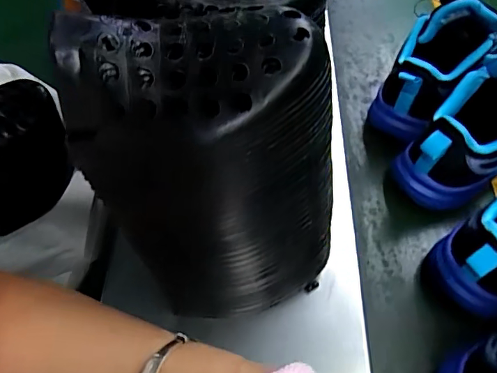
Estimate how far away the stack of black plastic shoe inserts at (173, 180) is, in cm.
30.5
